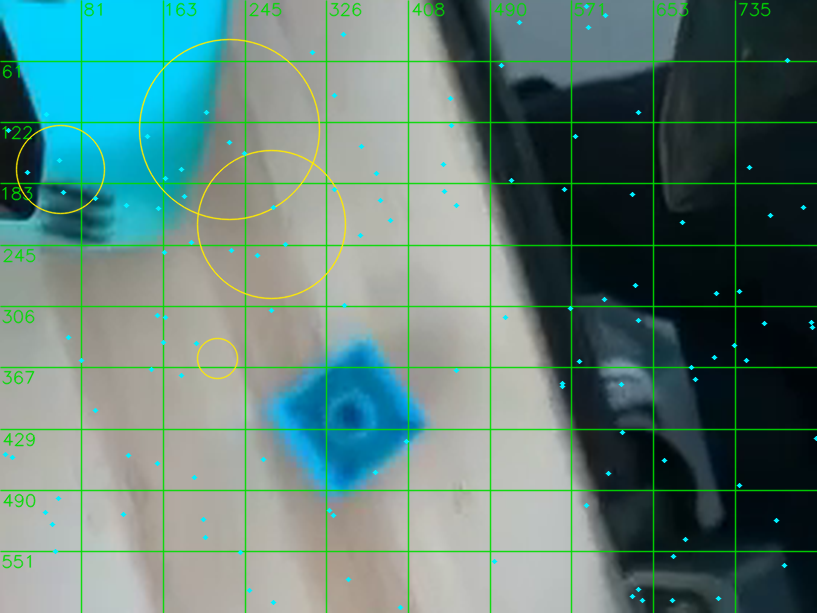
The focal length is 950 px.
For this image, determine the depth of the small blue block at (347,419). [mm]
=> ~263 mm
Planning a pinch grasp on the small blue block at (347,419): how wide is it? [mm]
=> ~35 mm
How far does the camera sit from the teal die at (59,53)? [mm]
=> ~188 mm
